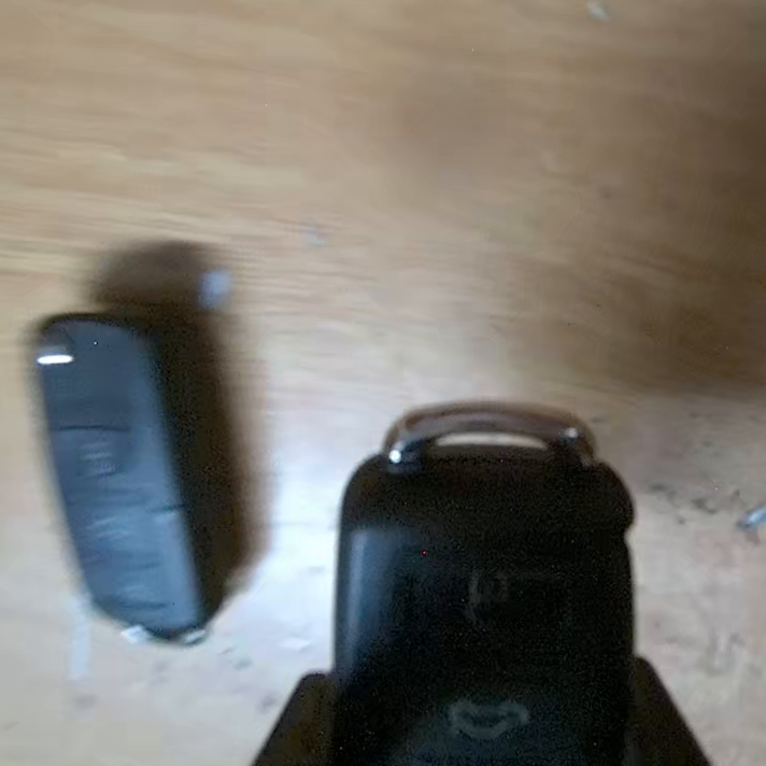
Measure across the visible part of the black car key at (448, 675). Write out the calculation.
Physical size ≈ 2.8 cm
Opposite edges: (334, 675), (626, 675)
Apparent size = 626 - 334 = 292 px
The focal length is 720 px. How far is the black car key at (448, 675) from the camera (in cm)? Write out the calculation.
Depth = focal length * physical size / apparent size = 720 * 2.8 / 292 = 6.9 cm
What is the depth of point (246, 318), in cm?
14.3
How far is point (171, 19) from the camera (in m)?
0.134
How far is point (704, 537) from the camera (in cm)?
13.0
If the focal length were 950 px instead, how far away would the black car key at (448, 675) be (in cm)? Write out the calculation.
Depth = focal length * physical size / apparent size = 950 * 2.8 / 292 = 9.1 cm
